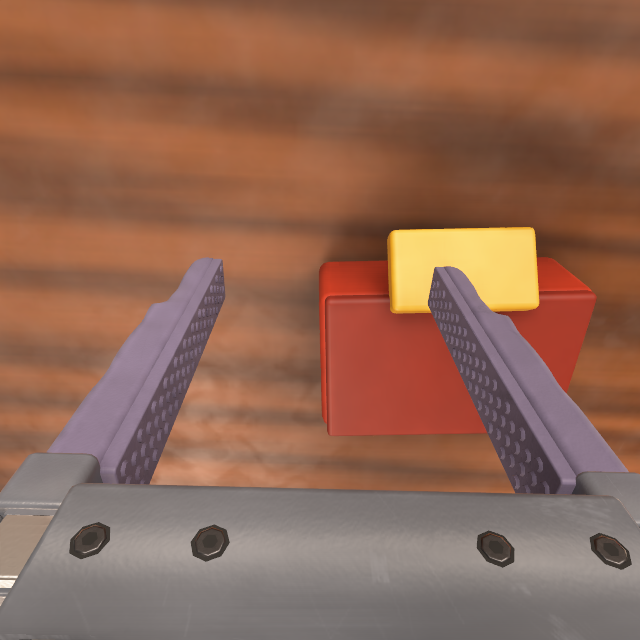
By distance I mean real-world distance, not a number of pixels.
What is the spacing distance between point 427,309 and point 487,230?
0.048 metres

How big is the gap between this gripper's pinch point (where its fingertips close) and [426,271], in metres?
0.059

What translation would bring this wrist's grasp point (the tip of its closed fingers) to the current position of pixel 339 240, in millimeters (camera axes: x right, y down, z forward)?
(8, -31, 81)

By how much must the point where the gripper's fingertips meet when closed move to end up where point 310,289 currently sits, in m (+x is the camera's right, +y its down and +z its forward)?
(-0.009, -0.004, 0.097)

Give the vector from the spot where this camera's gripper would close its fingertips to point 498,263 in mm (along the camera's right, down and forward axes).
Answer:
(81, -12, 34)

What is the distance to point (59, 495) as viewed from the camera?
0.222 ft

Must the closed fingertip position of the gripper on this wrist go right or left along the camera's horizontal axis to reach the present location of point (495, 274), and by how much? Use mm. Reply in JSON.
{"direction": "right", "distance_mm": 80}

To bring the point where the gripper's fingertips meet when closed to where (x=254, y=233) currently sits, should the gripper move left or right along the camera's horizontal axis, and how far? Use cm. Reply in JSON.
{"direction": "left", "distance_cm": 4.1}

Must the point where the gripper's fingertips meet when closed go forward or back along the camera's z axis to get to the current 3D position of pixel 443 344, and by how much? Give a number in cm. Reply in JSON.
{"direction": "forward", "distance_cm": 5.2}

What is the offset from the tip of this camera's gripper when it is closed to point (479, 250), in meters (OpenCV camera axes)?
(0.073, -0.018, 0.034)

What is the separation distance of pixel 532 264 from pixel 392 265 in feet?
0.217

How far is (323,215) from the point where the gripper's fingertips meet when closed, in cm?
8.5

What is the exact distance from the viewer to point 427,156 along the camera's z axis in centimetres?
22.5

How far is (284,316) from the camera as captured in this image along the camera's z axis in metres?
0.274

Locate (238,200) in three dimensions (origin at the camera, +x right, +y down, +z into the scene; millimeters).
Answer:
(-45, -66, 236)

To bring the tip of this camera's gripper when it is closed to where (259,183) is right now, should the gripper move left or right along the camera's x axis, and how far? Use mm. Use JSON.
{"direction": "left", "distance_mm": 36}

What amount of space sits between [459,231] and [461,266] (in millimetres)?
17

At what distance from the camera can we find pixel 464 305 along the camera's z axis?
0.137 meters

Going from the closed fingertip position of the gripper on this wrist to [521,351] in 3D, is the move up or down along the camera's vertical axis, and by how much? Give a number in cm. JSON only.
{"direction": "down", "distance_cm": 2.3}

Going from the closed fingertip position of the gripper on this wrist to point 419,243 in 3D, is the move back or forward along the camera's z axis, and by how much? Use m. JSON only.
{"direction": "forward", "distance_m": 0.035}
